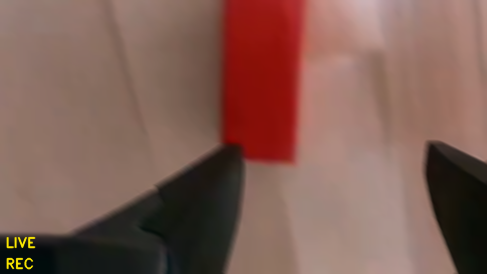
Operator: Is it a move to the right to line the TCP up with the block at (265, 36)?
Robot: Nope.
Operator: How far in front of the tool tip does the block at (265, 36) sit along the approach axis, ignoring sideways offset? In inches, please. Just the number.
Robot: 0.5
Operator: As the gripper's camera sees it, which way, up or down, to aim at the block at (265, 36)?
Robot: up
